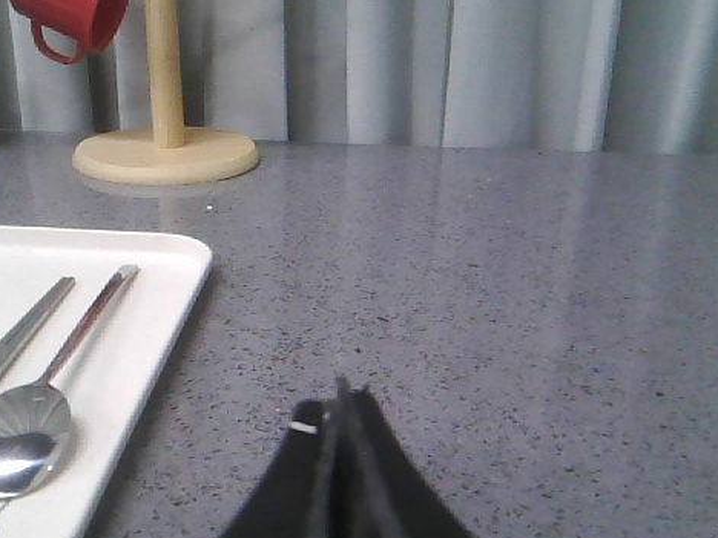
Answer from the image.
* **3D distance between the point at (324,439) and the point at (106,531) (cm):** 16.3
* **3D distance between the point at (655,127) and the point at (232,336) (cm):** 50.6
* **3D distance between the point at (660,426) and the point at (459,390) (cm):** 7.6
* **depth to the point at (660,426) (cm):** 29.8
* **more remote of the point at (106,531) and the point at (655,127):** point at (655,127)
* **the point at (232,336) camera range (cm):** 34.8
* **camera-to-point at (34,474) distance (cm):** 24.9
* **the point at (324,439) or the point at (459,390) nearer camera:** point at (324,439)
